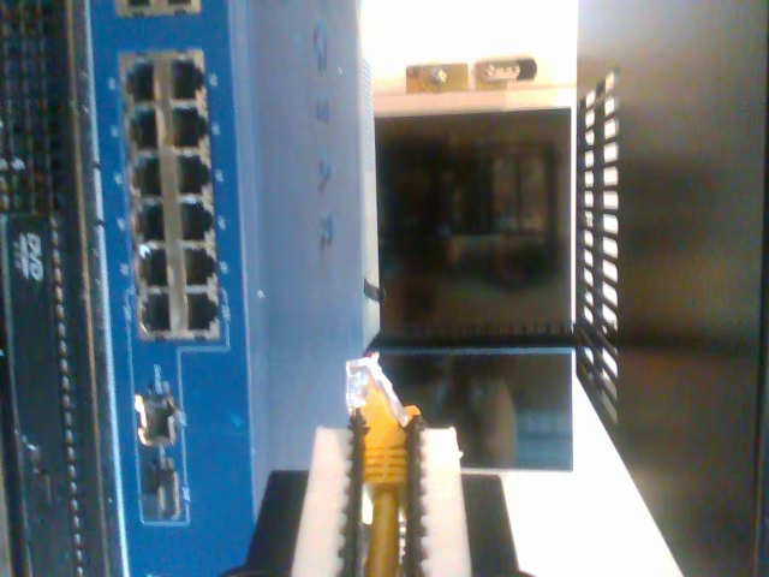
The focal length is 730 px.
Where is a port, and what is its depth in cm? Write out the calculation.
Pixel: (194, 171)
Edge pixels: (194, 155), (194, 194)
Apparent size = 194 − 155 = 39 px
Real size ≈ 1.2 cm
Distance from the camera = focal length × real size ÷ apparent size = 730 × 1.2 ÷ 39 = 22.5 cm
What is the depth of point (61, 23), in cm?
21.4
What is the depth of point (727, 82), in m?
0.26
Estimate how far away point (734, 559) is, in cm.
25.1
